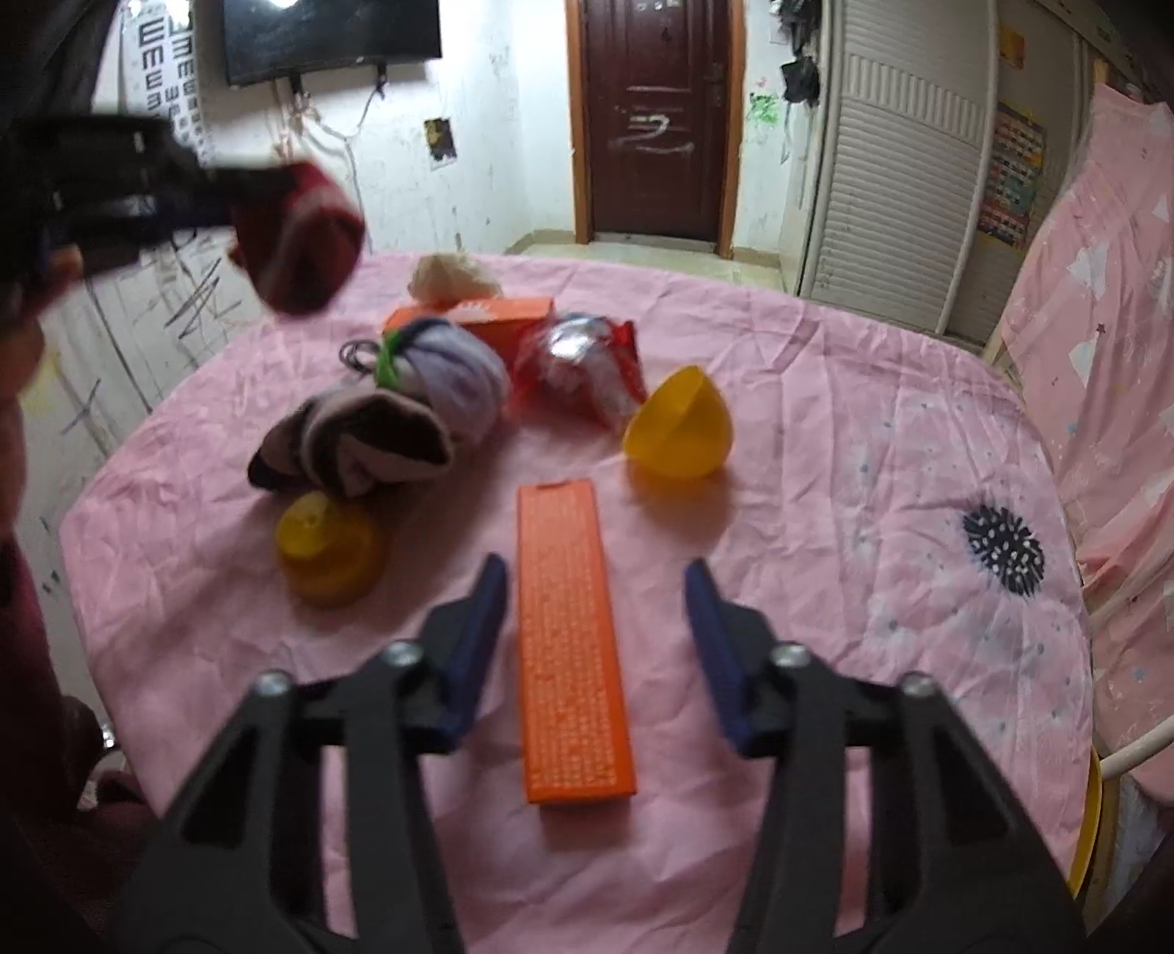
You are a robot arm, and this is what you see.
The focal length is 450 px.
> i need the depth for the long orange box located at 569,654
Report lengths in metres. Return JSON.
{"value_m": 0.100}
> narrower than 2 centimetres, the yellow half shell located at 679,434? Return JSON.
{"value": false}
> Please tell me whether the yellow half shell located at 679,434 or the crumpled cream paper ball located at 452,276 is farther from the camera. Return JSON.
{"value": "crumpled cream paper ball"}
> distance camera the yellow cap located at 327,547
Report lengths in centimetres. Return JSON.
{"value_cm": 12.3}
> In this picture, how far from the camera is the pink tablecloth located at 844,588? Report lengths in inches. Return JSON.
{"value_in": 5.2}
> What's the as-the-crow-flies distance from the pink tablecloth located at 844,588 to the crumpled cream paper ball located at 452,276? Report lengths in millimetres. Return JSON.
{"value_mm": 237}
